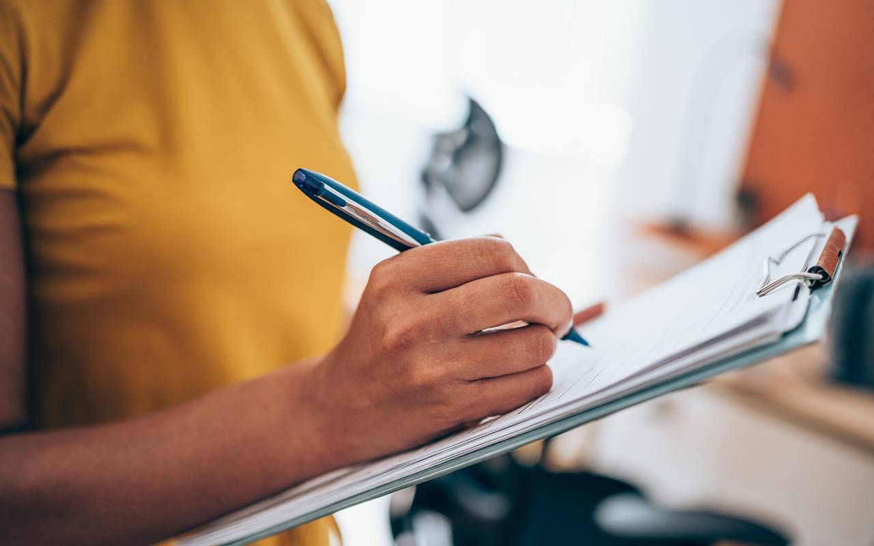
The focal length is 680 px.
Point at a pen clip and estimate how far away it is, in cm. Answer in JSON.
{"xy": [366, 217], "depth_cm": 26.3}
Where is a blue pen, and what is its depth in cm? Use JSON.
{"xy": [371, 216], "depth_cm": 26.3}
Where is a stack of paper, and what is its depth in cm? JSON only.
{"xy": [590, 375], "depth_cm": 25.2}
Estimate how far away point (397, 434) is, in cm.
28.5
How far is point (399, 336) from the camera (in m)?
0.255
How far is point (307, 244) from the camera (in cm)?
38.8
